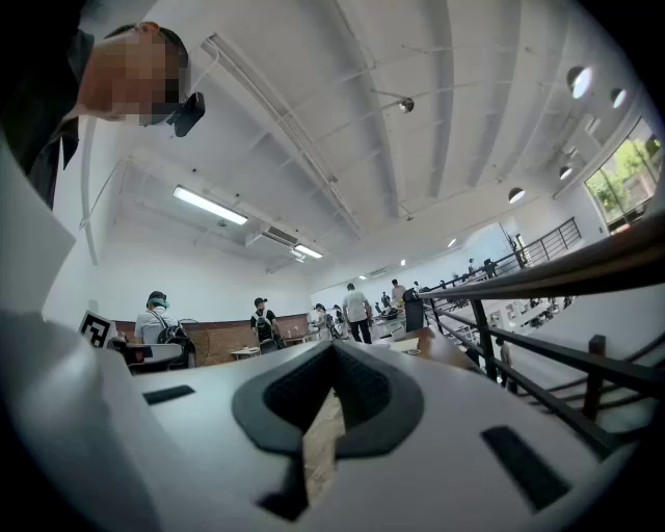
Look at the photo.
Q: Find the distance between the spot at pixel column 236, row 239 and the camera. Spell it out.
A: eleven feet
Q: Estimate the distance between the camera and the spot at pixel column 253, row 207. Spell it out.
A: nine feet
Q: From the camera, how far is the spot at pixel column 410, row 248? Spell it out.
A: fifteen feet
